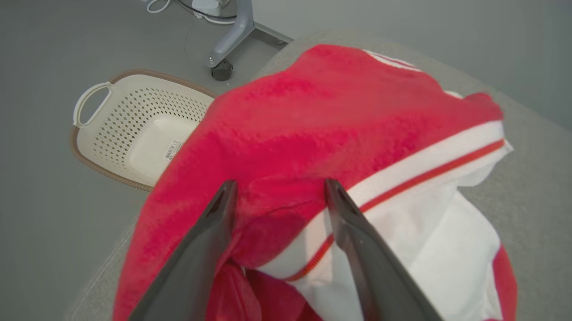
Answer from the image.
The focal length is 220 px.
The range from the camera to the point at (114, 277) is 15.3 cm.
The grey castor leg at (233, 35) has a depth from the camera of 64.1 cm.
Of the two, the point at (383, 286) and the point at (506, 180), the one nearest the camera is the point at (383, 286).
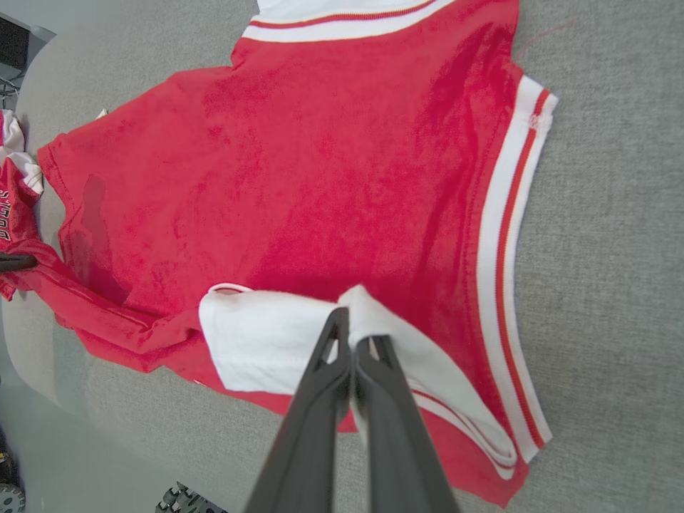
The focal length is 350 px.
The range from the camera to the point at (456, 76) is 15.7 cm.
The collar at (509, 234) has a depth from the camera of 14.9 cm.
Of the two, the point at (623, 119) and the point at (84, 140), the one nearest the camera is the point at (623, 119).
